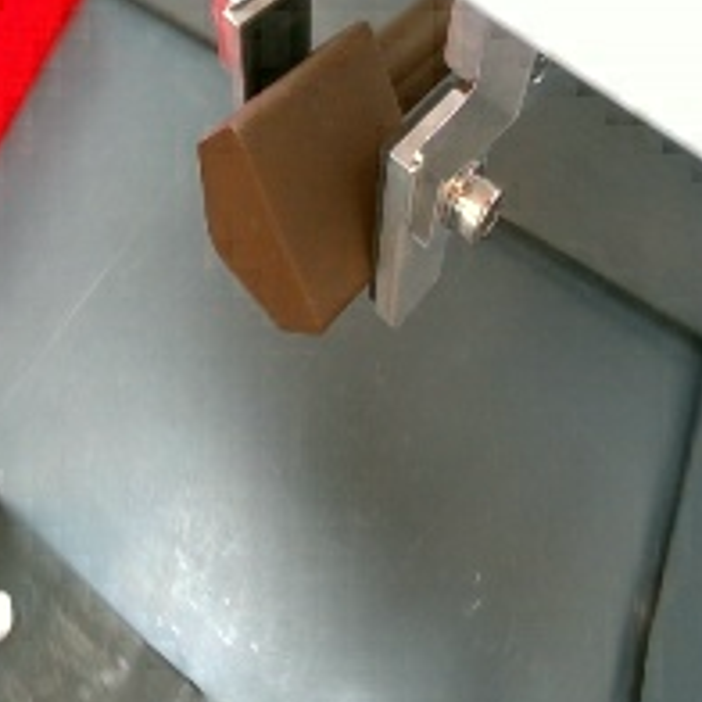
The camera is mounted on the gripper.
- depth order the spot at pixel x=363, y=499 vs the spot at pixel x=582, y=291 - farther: spot at pixel x=582, y=291
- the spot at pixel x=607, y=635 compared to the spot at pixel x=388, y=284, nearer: spot at pixel x=388, y=284
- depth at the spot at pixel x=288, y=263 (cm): 11.8
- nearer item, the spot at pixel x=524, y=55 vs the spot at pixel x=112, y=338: spot at pixel x=524, y=55
